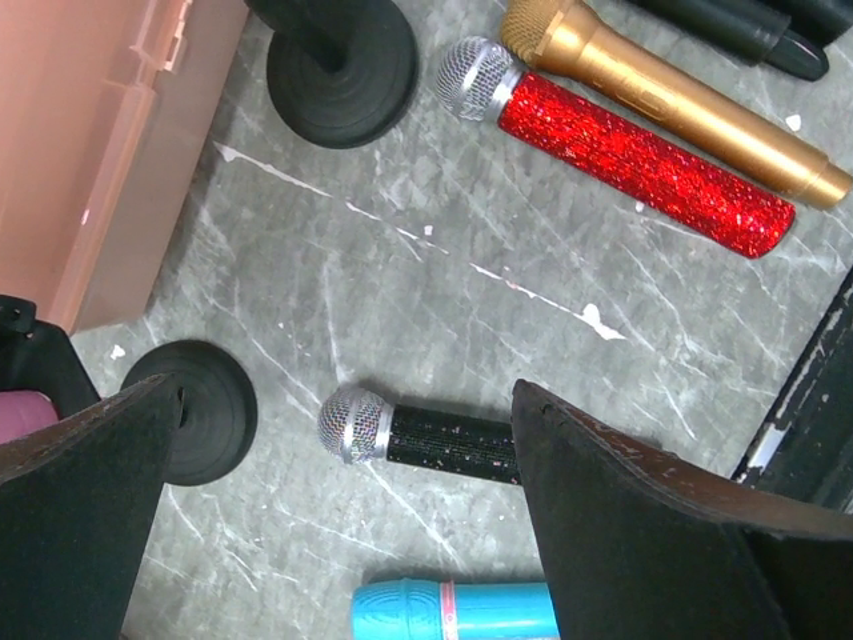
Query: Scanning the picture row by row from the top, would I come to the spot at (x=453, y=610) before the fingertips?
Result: no
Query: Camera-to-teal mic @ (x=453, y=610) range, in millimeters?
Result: 375 millimetres
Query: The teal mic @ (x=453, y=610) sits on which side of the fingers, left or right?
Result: right
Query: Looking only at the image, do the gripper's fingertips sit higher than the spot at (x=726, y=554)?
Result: yes
